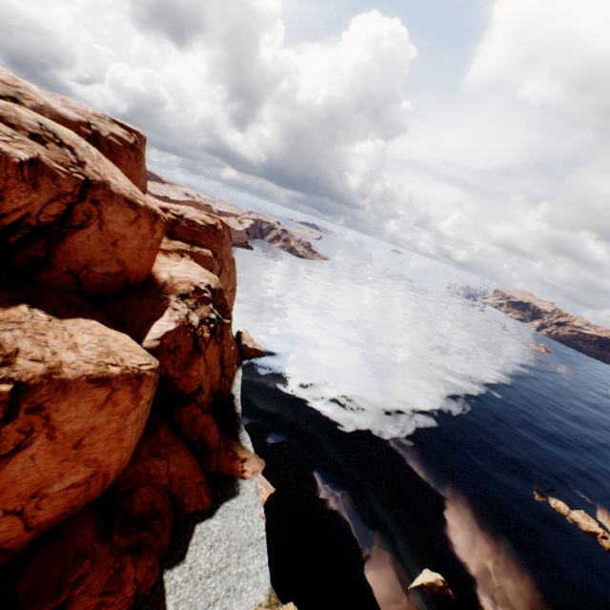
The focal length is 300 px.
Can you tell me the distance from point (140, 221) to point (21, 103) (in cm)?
1128

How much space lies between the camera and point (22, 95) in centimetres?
2386

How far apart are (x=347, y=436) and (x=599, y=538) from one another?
3361 cm

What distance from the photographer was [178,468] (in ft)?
79.7

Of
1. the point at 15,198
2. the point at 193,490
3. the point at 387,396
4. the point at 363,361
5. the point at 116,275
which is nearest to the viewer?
the point at 15,198

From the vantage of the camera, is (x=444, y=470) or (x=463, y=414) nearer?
(x=444, y=470)

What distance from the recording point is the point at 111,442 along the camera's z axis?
19312 millimetres

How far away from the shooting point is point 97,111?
3025 centimetres

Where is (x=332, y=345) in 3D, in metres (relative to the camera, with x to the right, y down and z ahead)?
(5.94, 8.86, 66.69)

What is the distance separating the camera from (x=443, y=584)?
26.9 m

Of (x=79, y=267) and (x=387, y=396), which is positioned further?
(x=387, y=396)

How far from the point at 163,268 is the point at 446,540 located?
4188cm

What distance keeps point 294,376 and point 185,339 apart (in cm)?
2638

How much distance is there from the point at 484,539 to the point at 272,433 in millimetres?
25903

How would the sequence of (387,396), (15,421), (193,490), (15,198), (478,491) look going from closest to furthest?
(15,421) → (15,198) → (193,490) → (478,491) → (387,396)

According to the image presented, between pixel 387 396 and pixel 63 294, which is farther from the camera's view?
pixel 387 396

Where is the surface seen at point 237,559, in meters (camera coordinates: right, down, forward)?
(-5.18, 19.60, 23.53)

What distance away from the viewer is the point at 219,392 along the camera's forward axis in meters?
37.3

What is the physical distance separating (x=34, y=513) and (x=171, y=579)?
9599mm

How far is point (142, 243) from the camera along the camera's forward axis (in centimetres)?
2834

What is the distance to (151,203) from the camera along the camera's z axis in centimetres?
2925

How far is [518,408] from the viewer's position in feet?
221

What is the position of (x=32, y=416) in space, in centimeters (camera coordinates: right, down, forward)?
(-1369, 563, 1534)
